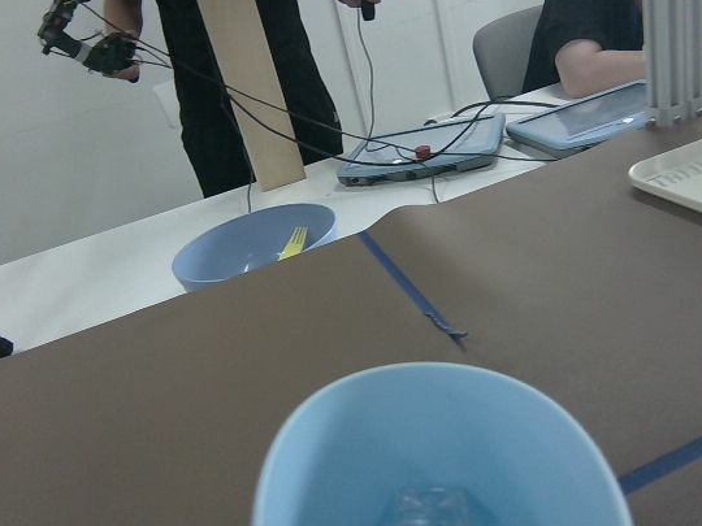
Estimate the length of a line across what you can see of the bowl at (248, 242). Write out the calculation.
Real size ≈ 19.8 cm
Opposite edges: (171, 269), (333, 212)
Size in the image = √((333 - 171)² + (269 - 212)²) = 172 px
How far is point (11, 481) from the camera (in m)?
0.402
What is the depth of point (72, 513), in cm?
36.1
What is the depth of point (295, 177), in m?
1.197
